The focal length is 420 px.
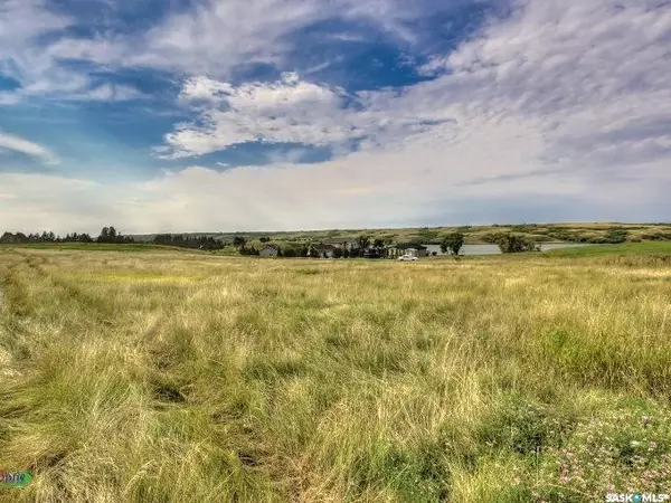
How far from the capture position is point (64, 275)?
2794 centimetres

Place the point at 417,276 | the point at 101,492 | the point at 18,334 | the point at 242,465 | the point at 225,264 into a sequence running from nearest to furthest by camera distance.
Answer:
the point at 101,492
the point at 242,465
the point at 18,334
the point at 417,276
the point at 225,264

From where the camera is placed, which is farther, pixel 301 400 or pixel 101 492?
pixel 301 400

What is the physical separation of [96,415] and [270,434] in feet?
5.88

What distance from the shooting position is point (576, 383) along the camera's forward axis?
515 cm

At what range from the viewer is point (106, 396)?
5.08 meters

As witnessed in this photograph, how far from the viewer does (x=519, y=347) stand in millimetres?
6957

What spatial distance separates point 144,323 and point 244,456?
730cm

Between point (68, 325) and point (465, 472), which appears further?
point (68, 325)

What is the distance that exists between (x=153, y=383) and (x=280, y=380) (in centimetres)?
187

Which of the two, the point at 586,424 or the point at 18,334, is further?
the point at 18,334

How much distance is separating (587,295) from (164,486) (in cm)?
1318

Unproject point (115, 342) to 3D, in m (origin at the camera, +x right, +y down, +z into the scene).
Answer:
(-4.12, 1.71, 7.82)

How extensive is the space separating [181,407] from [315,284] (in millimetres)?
16302

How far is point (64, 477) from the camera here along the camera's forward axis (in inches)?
129

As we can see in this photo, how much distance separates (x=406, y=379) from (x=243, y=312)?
6336 millimetres

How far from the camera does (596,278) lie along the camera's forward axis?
70.5ft

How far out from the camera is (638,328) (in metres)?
6.82

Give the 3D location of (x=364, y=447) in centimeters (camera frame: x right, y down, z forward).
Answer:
(24, 167, 356)

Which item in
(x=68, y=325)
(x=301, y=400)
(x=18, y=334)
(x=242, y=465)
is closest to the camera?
(x=242, y=465)

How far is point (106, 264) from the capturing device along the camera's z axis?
4812cm

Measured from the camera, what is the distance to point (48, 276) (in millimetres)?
24578

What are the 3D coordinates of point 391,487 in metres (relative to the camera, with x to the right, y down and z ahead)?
(0.42, 1.77, 3.13)
